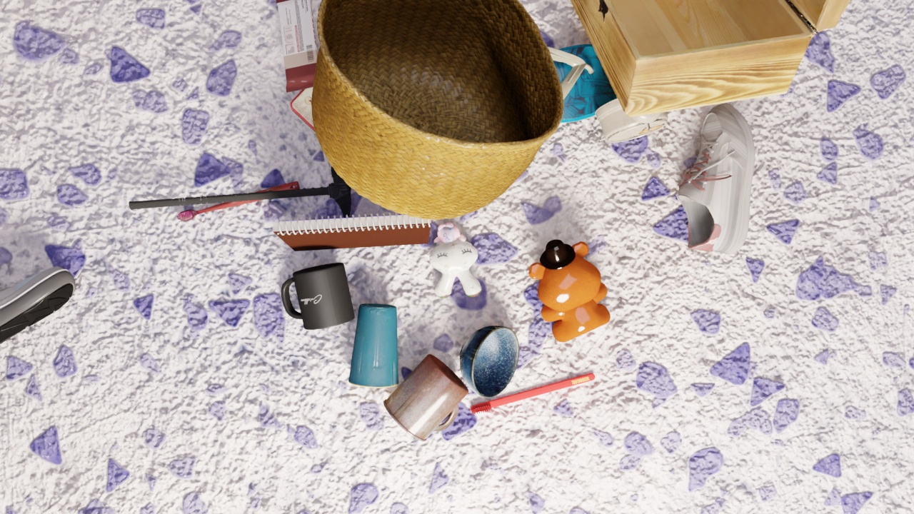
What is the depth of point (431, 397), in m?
0.982
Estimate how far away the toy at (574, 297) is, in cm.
102.1
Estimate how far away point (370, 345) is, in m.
0.978
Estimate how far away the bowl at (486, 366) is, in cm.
102.8
